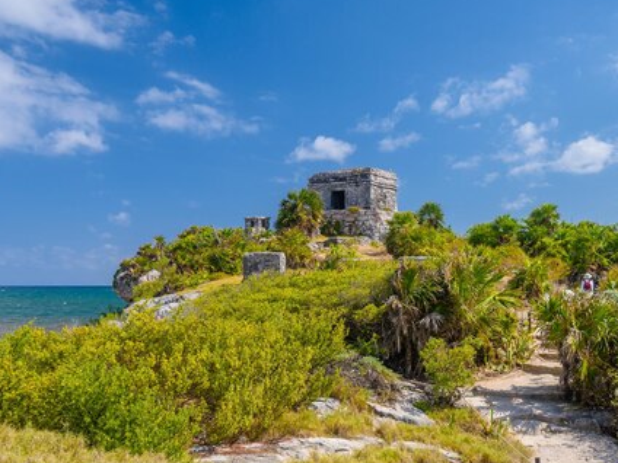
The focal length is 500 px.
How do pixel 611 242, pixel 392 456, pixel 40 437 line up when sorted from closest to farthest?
1. pixel 40 437
2. pixel 392 456
3. pixel 611 242

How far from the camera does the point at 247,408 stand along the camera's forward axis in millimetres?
5561

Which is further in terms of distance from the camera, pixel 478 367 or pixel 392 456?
pixel 478 367

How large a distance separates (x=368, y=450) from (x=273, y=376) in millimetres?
1566

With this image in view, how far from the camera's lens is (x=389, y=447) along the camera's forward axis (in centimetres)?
608

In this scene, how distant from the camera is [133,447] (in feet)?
14.4

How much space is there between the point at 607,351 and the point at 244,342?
673cm

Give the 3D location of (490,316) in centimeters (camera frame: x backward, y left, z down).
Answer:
(-1149, -429, 202)

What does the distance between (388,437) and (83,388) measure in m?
4.05

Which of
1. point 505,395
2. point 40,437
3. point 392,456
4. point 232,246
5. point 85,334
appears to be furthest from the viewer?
point 232,246

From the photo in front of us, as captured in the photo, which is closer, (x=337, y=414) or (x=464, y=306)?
(x=337, y=414)

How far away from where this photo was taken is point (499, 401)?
9688 millimetres

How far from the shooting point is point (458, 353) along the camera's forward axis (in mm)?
8901

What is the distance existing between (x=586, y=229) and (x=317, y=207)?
19959 millimetres

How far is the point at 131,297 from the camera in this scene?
1456 inches

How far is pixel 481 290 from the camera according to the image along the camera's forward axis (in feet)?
37.6

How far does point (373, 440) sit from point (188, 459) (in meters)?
3.02

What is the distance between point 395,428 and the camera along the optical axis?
278 inches

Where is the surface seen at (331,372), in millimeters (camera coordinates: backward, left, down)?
(-9088, -422, 2612)

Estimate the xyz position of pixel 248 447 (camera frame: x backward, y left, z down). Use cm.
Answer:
(-566, 69, 250)

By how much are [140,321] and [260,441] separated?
103 inches

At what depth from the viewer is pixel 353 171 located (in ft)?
152

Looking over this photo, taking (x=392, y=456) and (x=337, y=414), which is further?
(x=337, y=414)
